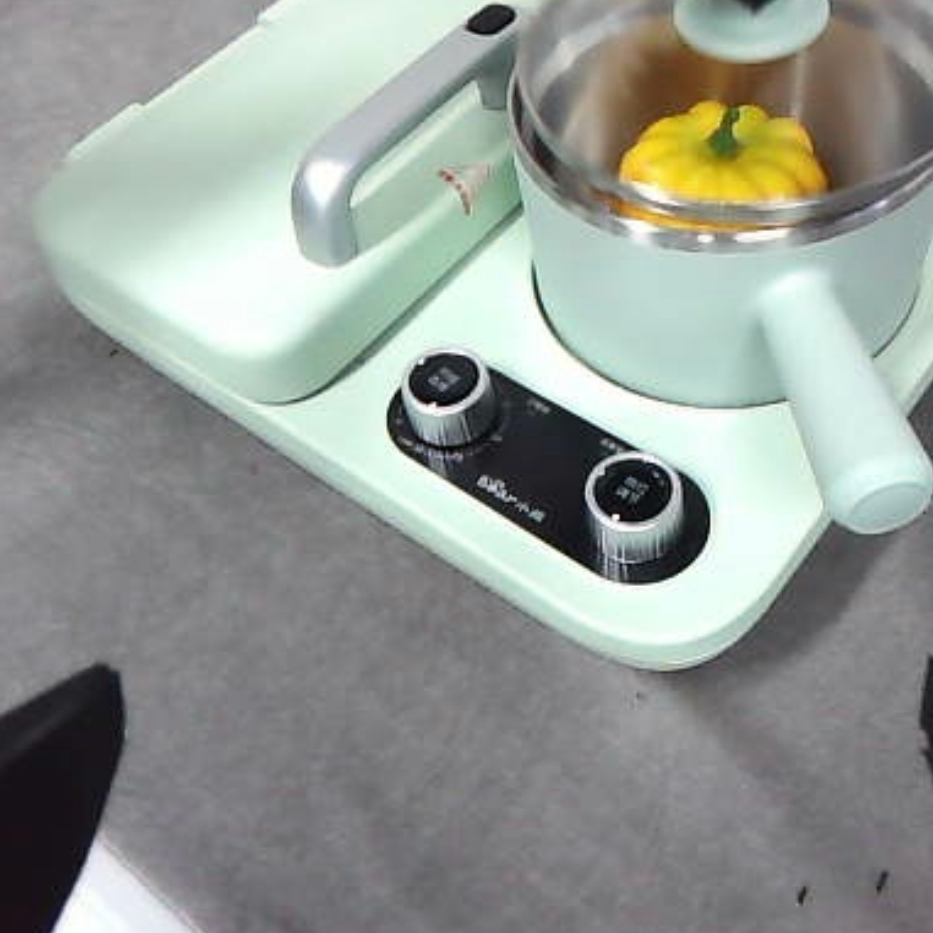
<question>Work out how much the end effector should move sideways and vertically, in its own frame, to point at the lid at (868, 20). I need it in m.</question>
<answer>Right: 0.122 m / up: 0.066 m.</answer>
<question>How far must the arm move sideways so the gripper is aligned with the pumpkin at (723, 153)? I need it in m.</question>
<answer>Right: 0.075 m.</answer>
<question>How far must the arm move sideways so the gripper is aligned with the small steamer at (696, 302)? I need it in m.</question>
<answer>Right: 0.057 m.</answer>
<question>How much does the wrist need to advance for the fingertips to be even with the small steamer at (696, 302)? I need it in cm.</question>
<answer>Roughly 24.9 cm.</answer>
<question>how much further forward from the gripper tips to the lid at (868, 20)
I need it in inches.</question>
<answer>Roughly 12.4 in.</answer>
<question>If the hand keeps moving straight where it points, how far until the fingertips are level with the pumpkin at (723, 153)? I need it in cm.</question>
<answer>Roughly 31.9 cm.</answer>
